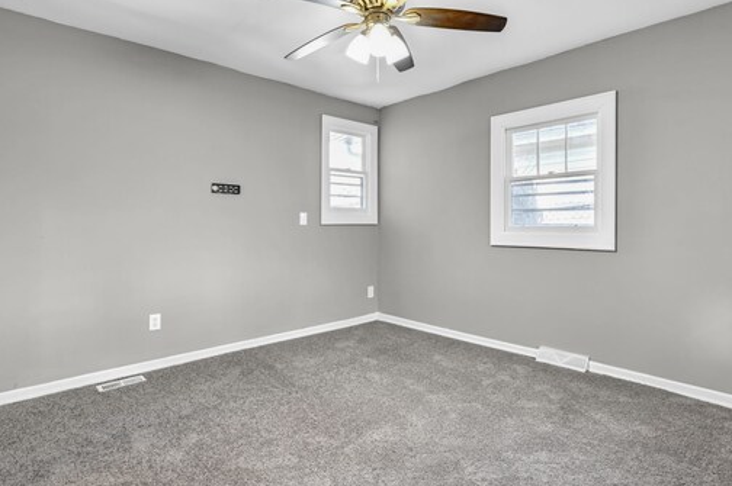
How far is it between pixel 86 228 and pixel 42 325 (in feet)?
2.29

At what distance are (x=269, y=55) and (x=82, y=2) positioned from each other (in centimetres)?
125

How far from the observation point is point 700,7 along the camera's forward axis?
256 centimetres

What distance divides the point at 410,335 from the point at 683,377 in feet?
7.39

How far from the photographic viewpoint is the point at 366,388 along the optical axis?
9.72 feet

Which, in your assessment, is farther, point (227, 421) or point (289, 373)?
point (289, 373)

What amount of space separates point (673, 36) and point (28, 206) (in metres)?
4.46

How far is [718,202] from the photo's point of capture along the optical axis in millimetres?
2578

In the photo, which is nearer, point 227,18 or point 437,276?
point 227,18

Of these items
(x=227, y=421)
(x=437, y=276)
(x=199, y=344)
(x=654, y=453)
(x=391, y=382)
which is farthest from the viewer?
(x=437, y=276)

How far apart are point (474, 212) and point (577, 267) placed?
1078 millimetres

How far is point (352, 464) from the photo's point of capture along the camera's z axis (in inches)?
79.6

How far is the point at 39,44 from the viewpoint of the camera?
2875mm

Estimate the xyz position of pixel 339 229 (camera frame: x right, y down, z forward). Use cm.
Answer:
(-28, -15, 460)

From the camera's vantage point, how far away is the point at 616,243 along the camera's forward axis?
304 centimetres

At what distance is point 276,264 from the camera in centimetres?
412

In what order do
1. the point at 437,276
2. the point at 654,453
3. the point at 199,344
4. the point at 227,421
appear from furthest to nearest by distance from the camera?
the point at 437,276 > the point at 199,344 > the point at 227,421 > the point at 654,453

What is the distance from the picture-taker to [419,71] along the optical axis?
12.2ft

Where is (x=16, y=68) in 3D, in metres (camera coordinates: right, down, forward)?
(-2.26, -1.14, 2.80)

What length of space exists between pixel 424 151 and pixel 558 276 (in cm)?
188

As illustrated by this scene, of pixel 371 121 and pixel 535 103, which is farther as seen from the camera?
pixel 371 121

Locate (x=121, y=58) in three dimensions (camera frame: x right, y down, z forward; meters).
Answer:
(-1.83, -1.39, 3.19)

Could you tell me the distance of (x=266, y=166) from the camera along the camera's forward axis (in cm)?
402
